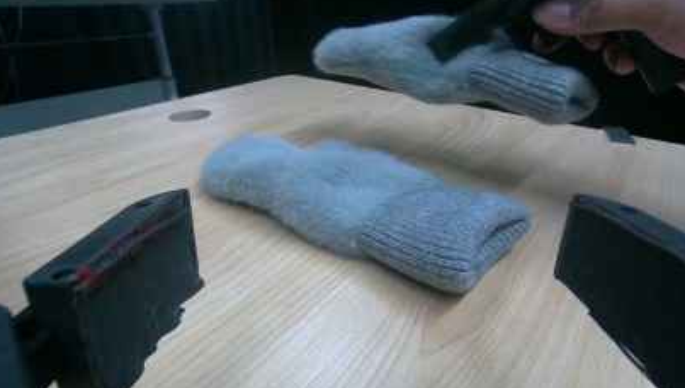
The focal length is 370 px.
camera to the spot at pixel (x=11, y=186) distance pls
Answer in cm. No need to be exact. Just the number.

29

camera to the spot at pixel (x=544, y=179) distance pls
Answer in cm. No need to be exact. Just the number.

30

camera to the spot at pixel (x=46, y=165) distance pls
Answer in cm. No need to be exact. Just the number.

33

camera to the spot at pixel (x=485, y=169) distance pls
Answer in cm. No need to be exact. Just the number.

32

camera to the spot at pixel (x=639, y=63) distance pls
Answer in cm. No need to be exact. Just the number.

22

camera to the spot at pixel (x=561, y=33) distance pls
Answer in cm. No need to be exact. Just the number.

22

